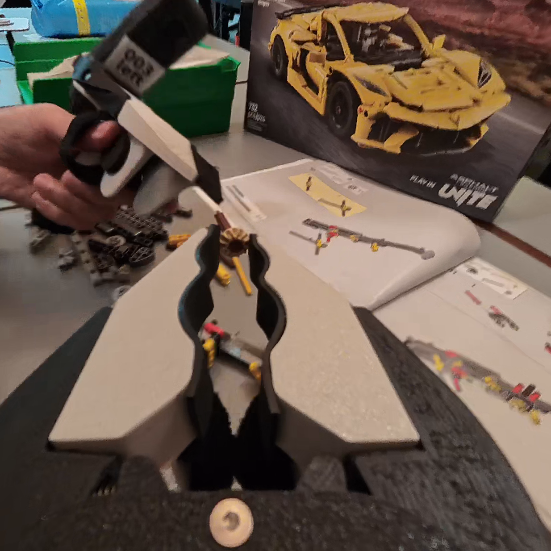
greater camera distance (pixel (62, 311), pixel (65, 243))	Pixel (65, 243).
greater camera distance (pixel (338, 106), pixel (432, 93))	Pixel (338, 106).
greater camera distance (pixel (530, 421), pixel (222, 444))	Pixel (530, 421).
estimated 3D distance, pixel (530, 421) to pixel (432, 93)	13.2 inches.
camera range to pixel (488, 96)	15.3 inches.
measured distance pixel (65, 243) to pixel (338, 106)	14.8 inches.
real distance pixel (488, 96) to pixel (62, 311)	17.9 inches.
